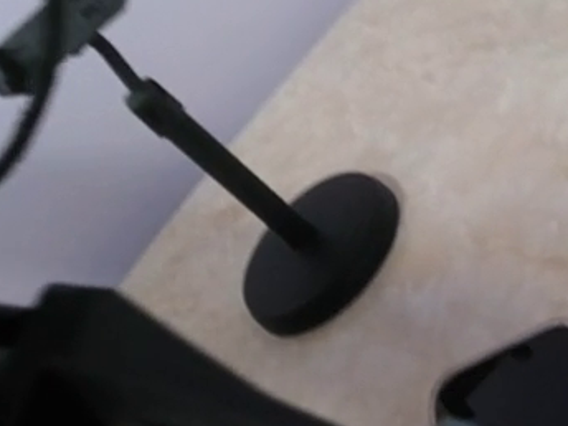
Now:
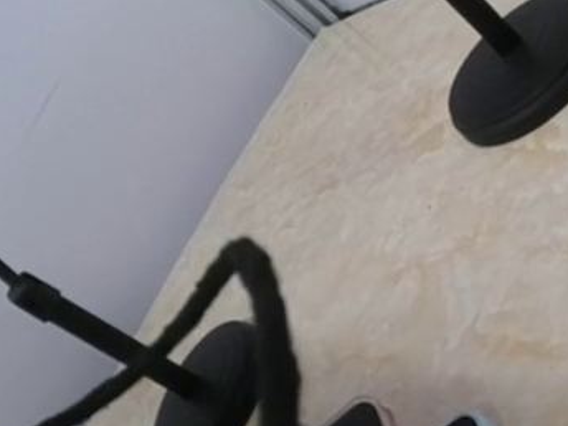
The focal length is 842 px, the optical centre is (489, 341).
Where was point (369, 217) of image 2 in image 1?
[537, 94]
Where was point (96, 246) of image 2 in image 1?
[193, 53]
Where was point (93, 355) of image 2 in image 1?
[168, 169]
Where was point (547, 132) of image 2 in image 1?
out of view
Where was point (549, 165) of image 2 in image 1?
out of view
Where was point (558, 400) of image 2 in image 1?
out of view
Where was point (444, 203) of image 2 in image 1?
out of view
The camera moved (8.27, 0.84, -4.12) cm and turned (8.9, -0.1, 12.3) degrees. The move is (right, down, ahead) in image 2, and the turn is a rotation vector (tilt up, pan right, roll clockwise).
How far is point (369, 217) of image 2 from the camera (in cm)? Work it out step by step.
In image 1: (537, 94)
Lens distortion: small
Corrected for the turn = (537, 94) rotated by (-8.9, 0.1, -12.3) degrees = (499, 225)
Shift in x = 499 - 369 = 130 px
Pixels from centre = 499 - 489 = 10 px
Depth = (focal length * move right - pixels from centre * move ahead) / shift = (842 * 8.27 - 10 * (-4.12)) / 130 = (6963.34 - (-41.2)) / 130 = 7004.54 / 130 = 53.9 cm
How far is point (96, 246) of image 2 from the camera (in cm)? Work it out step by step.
In image 1: (193, 53)
Lens distortion: too large to triangulate
Estimated depth: about 75.2 cm
